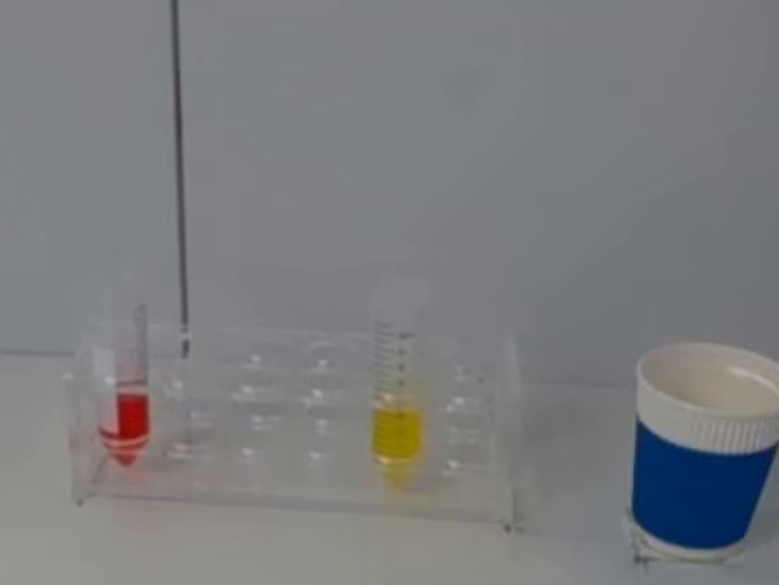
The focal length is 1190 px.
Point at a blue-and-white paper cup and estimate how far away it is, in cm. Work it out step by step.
Pixel: (719, 394)
Edge pixels: (709, 561), (720, 344)
Span in the image = √((720 − 709)² + (561 − 344)²) = 217 px
Actual span ≈ 10.9 cm
Depth = focal length × actual span ÷ span in the image = 1190 × 10.9 ÷ 217 = 59.8 cm
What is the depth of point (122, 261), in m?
0.763
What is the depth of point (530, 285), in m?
0.741
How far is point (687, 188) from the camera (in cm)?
70.0
